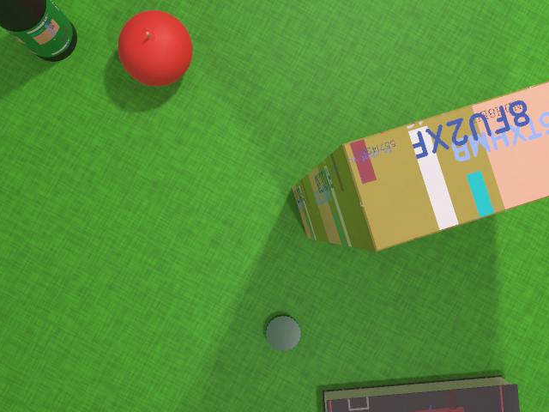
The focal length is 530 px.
[INFO] depth reading for the cap at pixel (282,332): 52.5 centimeters
[INFO] camera depth of the point at (444,234): 54.9 centimeters
[INFO] deeper object, the box at pixel (470,161) vs the point at (56,16): the point at (56,16)
[INFO] lens-to-point at (273,112) distance: 54.4 centimeters
[INFO] greater camera distance (the point at (444,385), the point at (473,190)): the point at (444,385)
[INFO] depth to the point at (3,143): 52.9 centimeters
[INFO] the point at (147,21) range from camera: 47.9 centimeters
